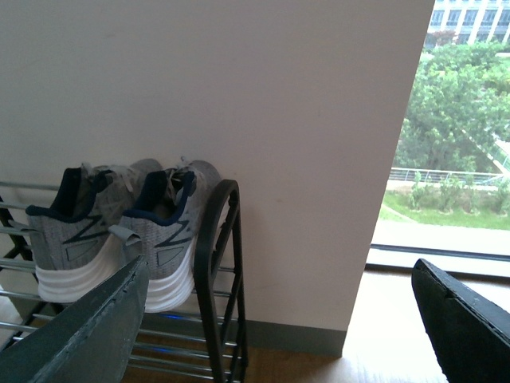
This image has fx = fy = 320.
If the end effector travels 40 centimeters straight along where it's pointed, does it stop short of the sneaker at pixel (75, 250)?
No
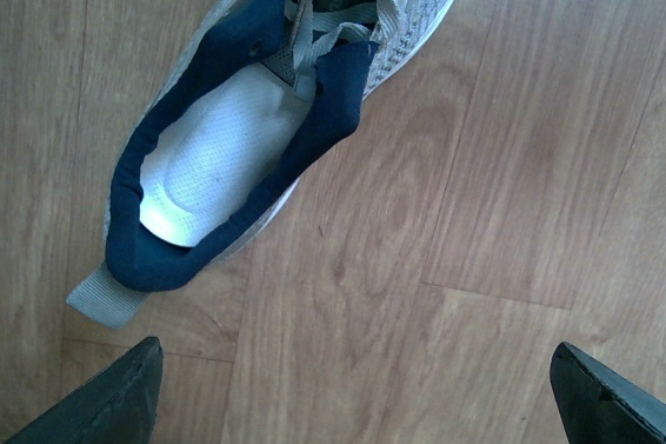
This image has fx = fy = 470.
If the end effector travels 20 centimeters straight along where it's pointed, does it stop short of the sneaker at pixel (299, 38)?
No
